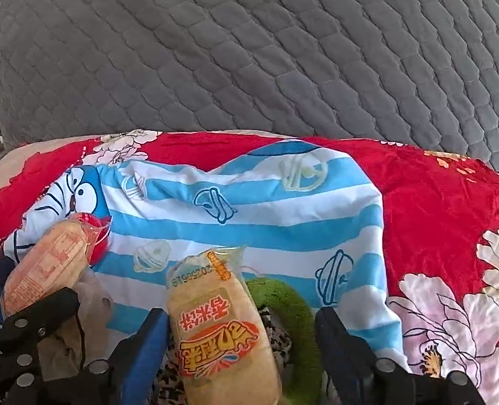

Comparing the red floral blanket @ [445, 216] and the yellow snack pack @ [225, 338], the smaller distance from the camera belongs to the yellow snack pack.
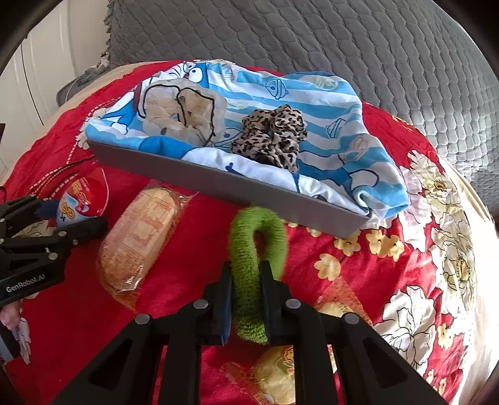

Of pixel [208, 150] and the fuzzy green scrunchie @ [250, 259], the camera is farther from pixel [208, 150].
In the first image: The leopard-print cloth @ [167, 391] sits 10.1 centimetres from the camera.
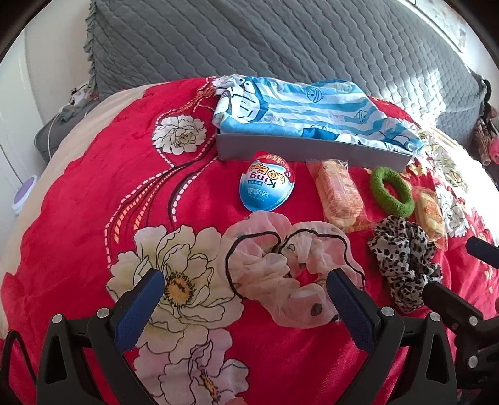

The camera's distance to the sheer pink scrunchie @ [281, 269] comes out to 12.0 centimetres.
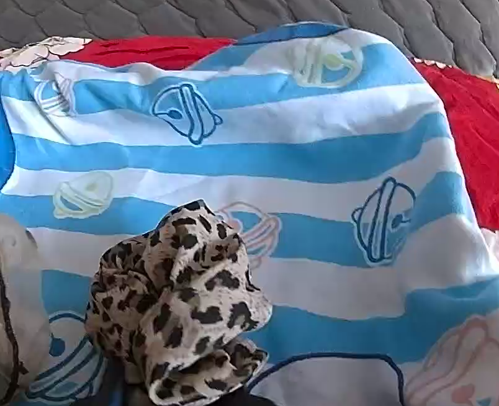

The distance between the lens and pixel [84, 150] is 20.6 centimetres.
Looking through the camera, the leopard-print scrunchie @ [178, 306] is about 8.9 centimetres away.
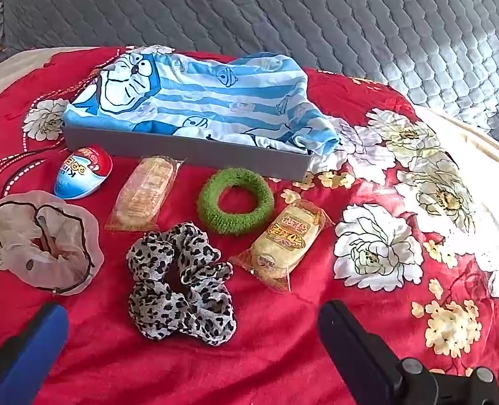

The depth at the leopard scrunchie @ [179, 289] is 21.0 centimetres.
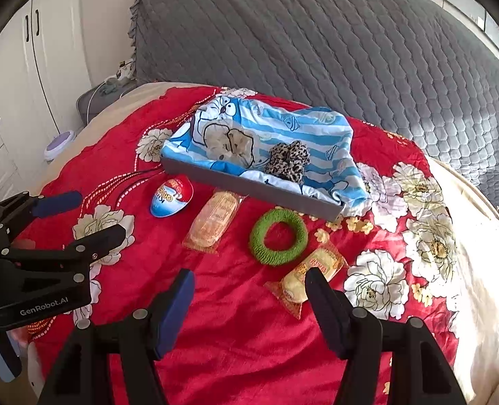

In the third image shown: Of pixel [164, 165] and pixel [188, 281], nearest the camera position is pixel [188, 281].
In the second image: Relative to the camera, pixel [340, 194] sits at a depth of 12.4 centimetres.
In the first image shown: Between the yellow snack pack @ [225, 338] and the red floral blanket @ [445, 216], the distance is 24.1 centimetres.
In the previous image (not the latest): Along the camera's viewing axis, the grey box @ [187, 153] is 32.8 centimetres out.
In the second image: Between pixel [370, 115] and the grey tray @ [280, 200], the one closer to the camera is the grey tray @ [280, 200].
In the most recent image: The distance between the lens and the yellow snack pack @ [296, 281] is 21.2 centimetres.
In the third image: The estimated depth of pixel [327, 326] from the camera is 12.1 centimetres.
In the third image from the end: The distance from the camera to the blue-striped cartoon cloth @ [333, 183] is 18.1 centimetres.
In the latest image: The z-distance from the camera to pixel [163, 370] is 15.2 centimetres.
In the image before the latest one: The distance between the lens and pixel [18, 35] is 57.9 centimetres.
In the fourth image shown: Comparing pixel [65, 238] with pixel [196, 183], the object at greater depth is pixel [196, 183].
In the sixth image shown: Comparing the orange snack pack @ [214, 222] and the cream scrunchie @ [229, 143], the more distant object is the cream scrunchie.
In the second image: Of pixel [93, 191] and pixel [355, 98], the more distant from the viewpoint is pixel [355, 98].
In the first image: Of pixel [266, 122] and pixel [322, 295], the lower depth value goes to pixel [322, 295].
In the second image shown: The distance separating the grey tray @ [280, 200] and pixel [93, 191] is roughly 15.9 centimetres.
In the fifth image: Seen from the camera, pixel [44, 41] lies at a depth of 60.3 centimetres.
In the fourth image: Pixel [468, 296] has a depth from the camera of 9.7 centimetres.
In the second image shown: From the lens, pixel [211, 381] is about 9.0 centimetres away.
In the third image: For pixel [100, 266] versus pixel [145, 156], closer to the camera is pixel [100, 266].
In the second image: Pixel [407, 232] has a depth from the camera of 14.6 centimetres.
